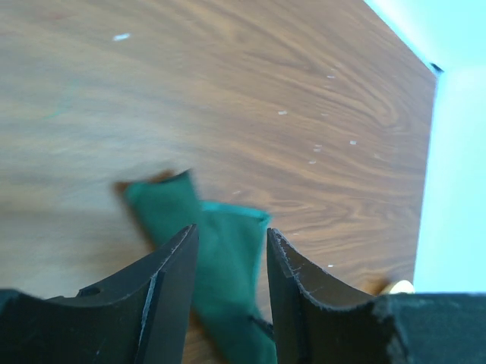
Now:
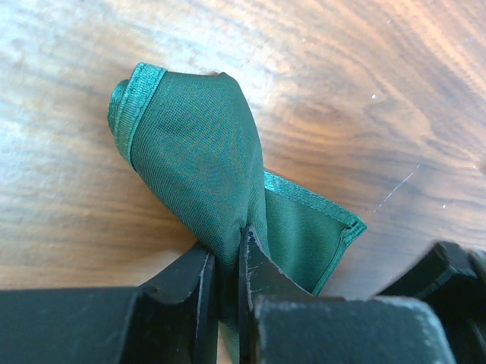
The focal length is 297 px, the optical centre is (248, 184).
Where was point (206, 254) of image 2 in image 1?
on the gripper
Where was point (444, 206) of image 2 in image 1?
[296, 233]
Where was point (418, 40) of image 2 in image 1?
[251, 159]
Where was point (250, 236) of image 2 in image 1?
on the gripper
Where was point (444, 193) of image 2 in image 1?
[293, 226]
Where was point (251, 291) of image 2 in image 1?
on the gripper
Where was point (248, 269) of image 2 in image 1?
on the gripper
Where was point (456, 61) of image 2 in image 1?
[274, 161]
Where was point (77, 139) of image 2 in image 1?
[91, 263]
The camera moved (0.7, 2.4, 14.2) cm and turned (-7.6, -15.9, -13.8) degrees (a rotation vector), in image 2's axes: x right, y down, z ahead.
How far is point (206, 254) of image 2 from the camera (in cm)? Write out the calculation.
In image 1: it moves with the camera, so can't triangulate
Depth ≈ 10.7 cm
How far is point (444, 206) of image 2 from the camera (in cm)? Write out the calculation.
In image 1: (296, 233)
Lens distortion: small
Corrected for the turn = (296, 233) rotated by (7.6, 15.9, 13.8) degrees = (375, 217)
Disparity in x = 375 - 444 = -69 px
Pixels from centre = 375 - 248 = 127 px
Depth = (focal length × move right - pixels from centre × move ahead) / disparity = (297 × 0.7 - 127 × 14.2) / (-69) = (207.9 - 1803.4) / (-69) = -1595.5 / (-69) = 23.1 cm
